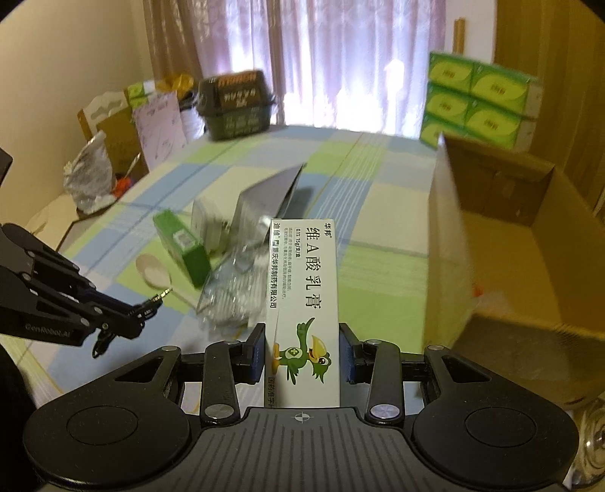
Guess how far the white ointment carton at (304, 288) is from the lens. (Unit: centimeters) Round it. 14 centimeters
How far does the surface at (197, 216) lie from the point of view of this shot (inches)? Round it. 14 inches
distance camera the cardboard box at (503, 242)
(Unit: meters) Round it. 0.36 meters
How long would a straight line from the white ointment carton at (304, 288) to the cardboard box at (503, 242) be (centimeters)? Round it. 39 centimeters
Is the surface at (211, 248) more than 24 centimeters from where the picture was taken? yes
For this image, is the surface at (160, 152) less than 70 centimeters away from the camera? no
